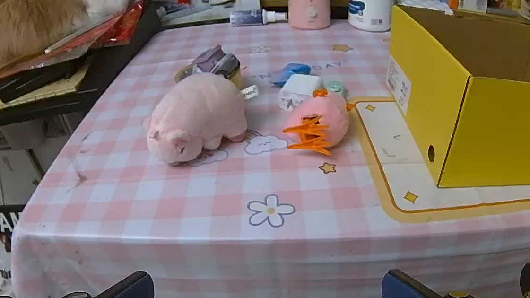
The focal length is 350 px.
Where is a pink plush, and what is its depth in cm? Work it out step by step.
Position in the image: (203, 110)
Endpoints: (180, 81), (206, 149)
Apparent span = √((206 - 180)² + (149 - 81)²) = 73 px
True span ≈ 7.1 cm
Depth = focal length × true span / apparent span = 350 × 7.1 / 73 = 34.0 cm
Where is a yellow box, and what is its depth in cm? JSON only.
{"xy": [499, 106], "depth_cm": 23.6}
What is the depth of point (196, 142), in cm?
32.6
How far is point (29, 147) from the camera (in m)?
0.975
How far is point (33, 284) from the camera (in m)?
0.326
